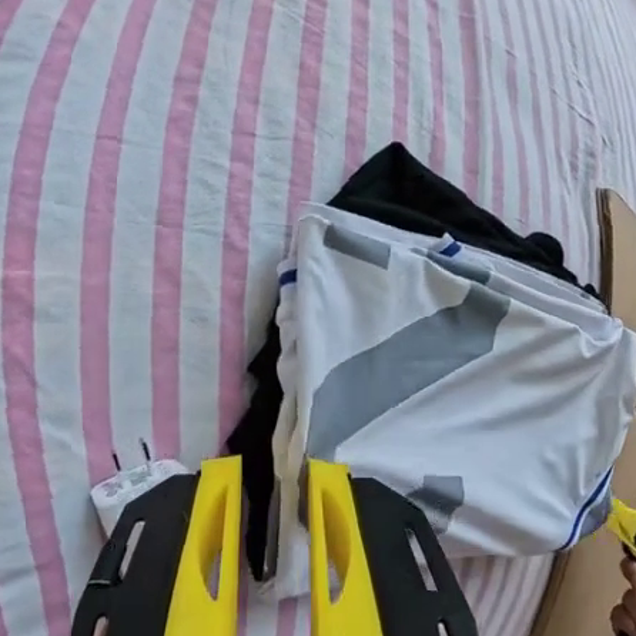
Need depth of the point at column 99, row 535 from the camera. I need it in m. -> Its depth is about 0.216 m.
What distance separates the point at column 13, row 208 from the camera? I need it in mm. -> The point at column 13, row 208 sits about 206 mm away.
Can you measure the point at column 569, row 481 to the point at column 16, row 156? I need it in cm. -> It comes to 55.3 cm.
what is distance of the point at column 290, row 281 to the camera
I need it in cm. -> It's about 27.9 cm away.
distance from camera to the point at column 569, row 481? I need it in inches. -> Depth: 14.4 in.
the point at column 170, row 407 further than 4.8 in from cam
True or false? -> True.
